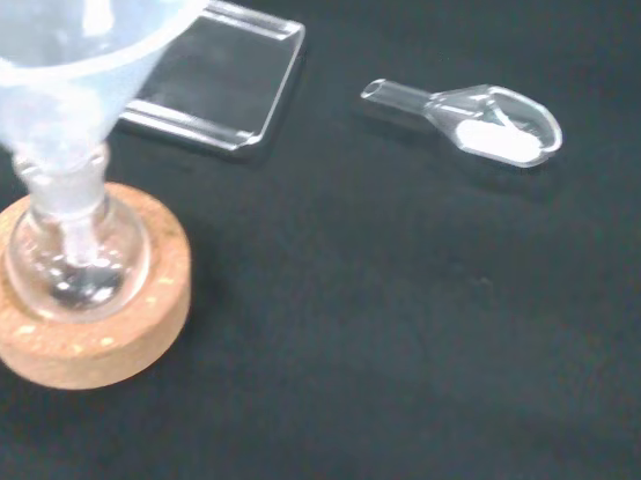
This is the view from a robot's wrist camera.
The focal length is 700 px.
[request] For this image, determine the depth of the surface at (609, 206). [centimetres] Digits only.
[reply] 36.6
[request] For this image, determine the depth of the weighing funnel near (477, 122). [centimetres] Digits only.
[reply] 38.0
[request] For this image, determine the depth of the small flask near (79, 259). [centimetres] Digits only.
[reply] 24.1
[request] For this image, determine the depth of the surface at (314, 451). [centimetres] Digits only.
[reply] 27.1
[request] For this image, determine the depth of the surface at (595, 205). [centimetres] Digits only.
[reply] 36.5
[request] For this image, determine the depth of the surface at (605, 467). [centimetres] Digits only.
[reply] 28.5
